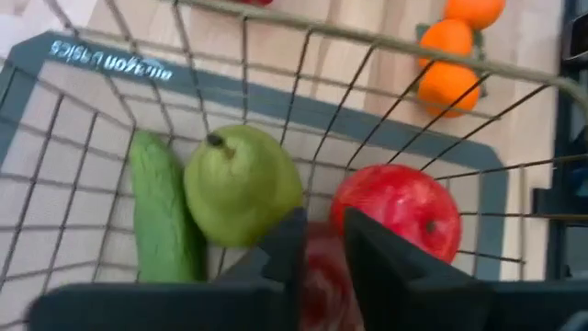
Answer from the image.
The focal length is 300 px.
**Would it be a mistake to describe the red apple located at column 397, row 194 as being to the left of the cucumber in this photo?**
yes

**Along the image's horizontal, which way should someone push the red apple to move it toward the cucumber, right or left?**
left

